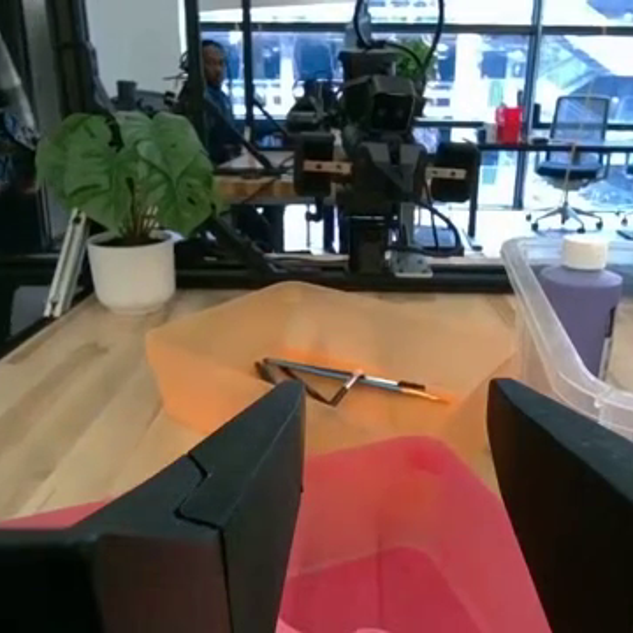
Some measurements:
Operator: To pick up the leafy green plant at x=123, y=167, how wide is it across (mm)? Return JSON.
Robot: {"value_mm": 170}
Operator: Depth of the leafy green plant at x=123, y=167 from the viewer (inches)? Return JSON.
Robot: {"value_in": 22.6}
